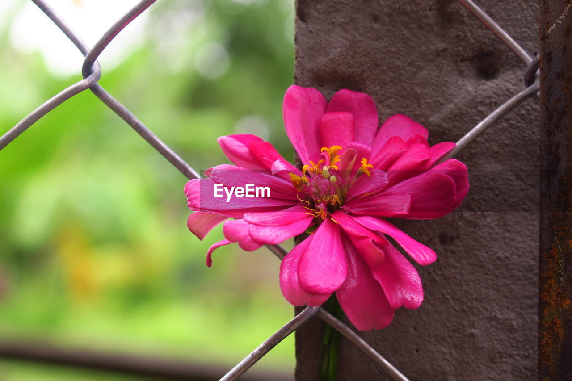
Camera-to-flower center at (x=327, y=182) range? It's 14.4 cm away.
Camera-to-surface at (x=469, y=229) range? It's 16.9 cm away.
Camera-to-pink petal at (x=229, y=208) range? It's 13.5 cm away.
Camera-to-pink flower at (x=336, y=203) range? It's 14.4 cm away.
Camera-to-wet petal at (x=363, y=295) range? It's 13.1 cm away.
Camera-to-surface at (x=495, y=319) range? It's 16.8 cm away.
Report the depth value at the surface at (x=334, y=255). Roughly 12.9 cm.
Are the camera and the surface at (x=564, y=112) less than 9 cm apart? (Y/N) N
